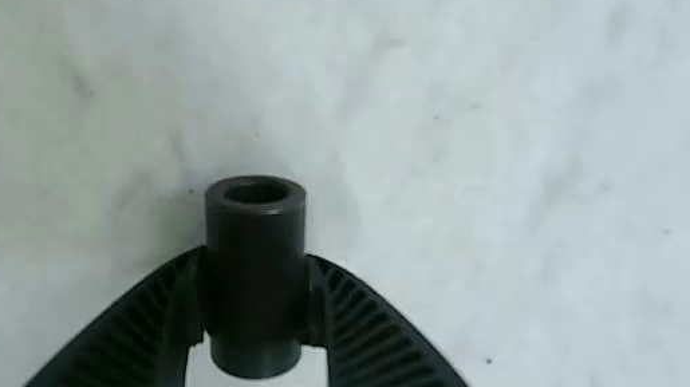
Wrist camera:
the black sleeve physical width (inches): 0.8
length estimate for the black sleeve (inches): 1.7
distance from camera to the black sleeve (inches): 4.6
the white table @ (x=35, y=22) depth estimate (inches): 5.1
